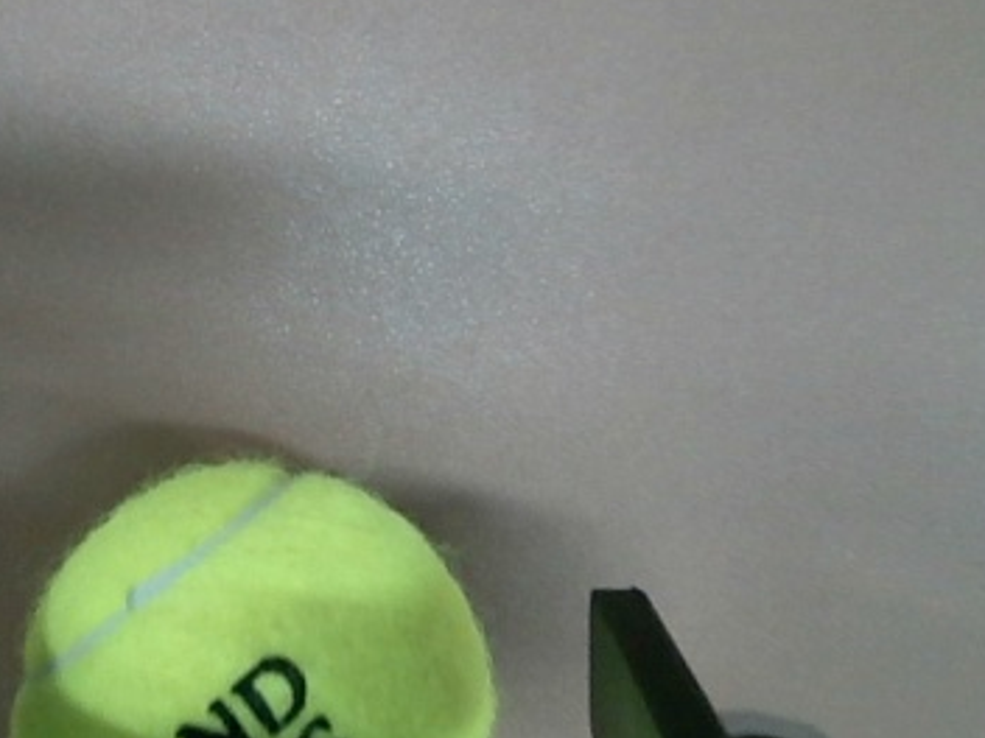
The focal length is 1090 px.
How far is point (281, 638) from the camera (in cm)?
13.1
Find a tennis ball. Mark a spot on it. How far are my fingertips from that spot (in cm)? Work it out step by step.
Where the fingertips would meet: pixel (273, 630), depth ~ 16.4 cm
Tennis ball: pixel (256, 708), depth ~ 12.7 cm
Ahead = object depth - fingertip depth = 12.7 - 16.4 = -3.7 cm
Right of the fingertips ~ 0.0 cm
Down from the fingertips ~ -0.4 cm
Total distance = sqrt(ahead**2 + right**2 + down**2) = sqrt((-3.7)**2 + 0.0**2 + (-0.4)**2) = 3.7 cm
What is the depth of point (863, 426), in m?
0.205
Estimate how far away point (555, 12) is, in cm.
19.5
